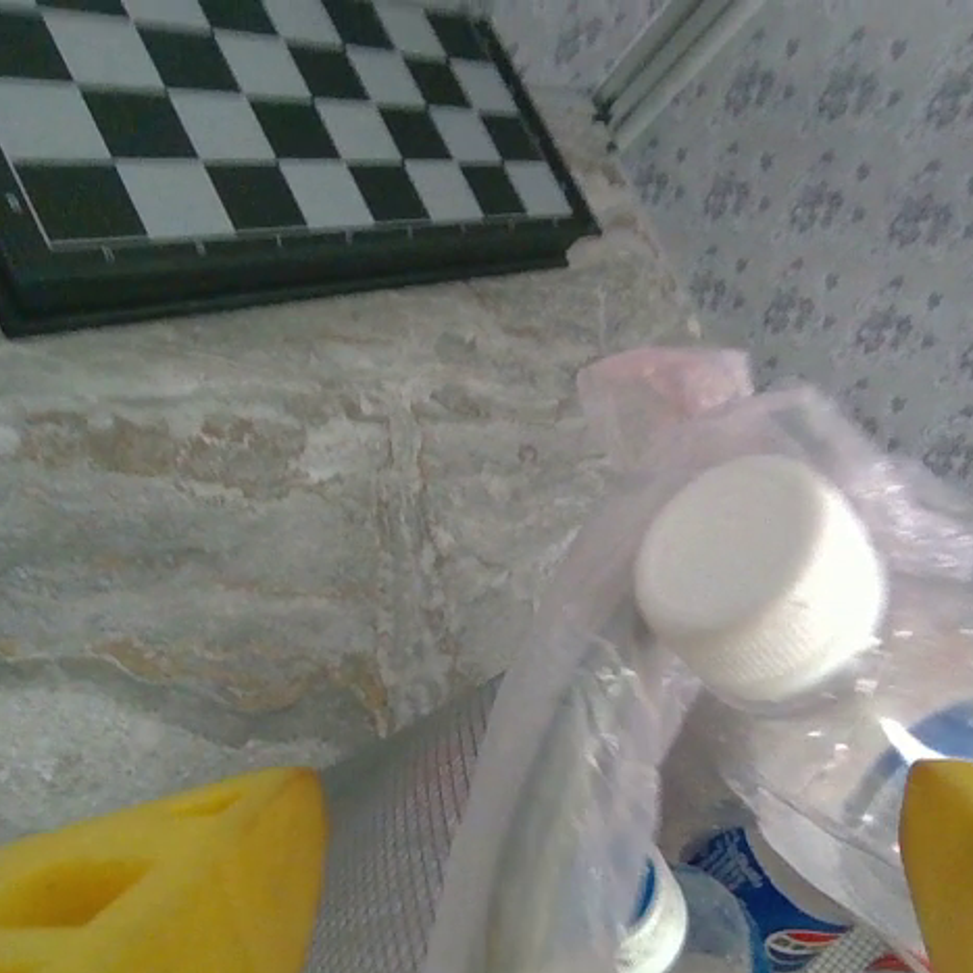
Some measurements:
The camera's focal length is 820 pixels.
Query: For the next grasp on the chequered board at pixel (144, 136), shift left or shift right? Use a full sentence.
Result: To line up with the chequered board, the gripper must shift left.
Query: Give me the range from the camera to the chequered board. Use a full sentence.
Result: The estimated depth of the chequered board from the camera is 0.374 m.
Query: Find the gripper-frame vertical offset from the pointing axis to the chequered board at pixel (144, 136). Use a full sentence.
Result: The TCP, moving up or down in gripper coordinates to center on the chequered board at pixel (144, 136), needs to go 0.063 m up.
